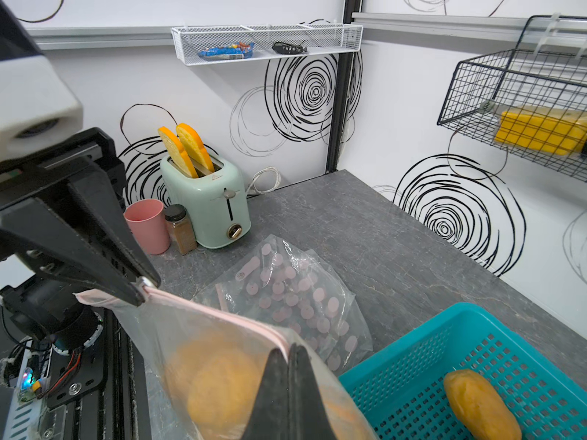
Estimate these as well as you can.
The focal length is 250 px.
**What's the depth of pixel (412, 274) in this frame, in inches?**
about 21.8 in

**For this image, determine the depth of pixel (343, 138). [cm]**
about 88.2 cm

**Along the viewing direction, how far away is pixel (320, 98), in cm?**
about 77.7 cm

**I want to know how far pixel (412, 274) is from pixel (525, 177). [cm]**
about 27.1 cm

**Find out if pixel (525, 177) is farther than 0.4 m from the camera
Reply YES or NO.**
YES

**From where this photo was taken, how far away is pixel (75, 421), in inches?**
about 13.2 in

